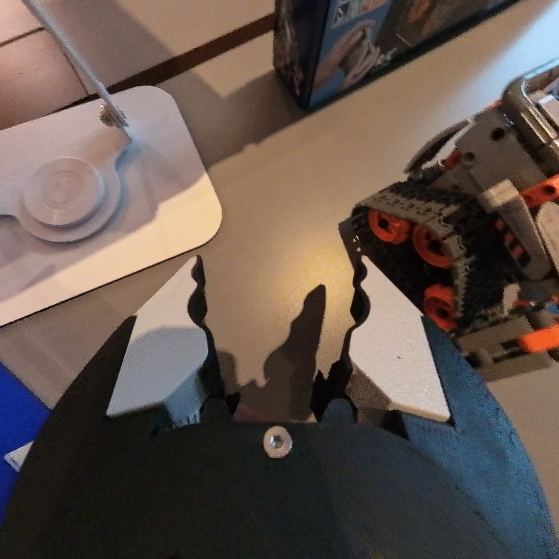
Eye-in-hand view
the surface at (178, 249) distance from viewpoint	20 centimeters
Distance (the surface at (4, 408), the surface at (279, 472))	21 centimeters
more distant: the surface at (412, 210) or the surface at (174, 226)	The surface at (174, 226)
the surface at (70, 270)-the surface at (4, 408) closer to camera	The surface at (4, 408)
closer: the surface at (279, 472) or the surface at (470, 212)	The surface at (279, 472)
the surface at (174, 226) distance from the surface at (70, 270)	9 centimeters
